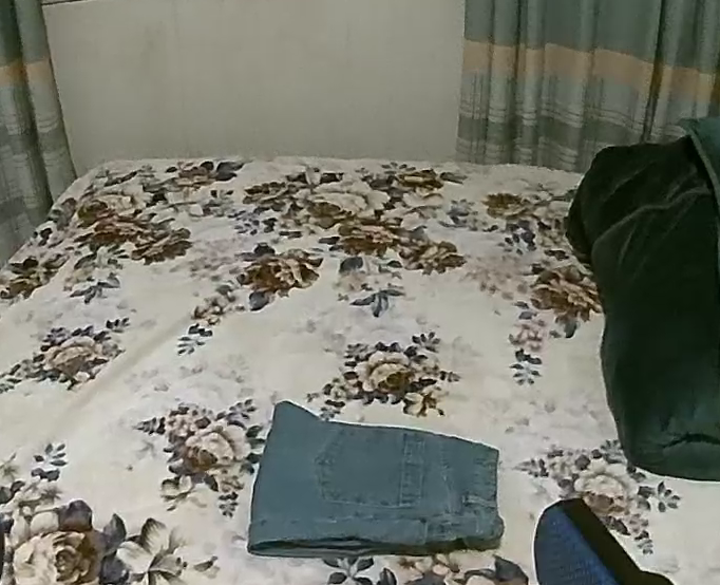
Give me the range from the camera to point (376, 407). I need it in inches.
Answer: About 44.3 in from the camera.
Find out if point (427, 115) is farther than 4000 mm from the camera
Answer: no
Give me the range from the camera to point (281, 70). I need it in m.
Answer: Its depth is about 2.088 m.
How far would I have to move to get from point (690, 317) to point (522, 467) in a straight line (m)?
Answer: Straight line: 0.406 m.
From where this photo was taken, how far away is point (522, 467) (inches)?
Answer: The depth is 40.1 in.
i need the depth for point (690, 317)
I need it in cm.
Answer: It's about 105.9 cm away.
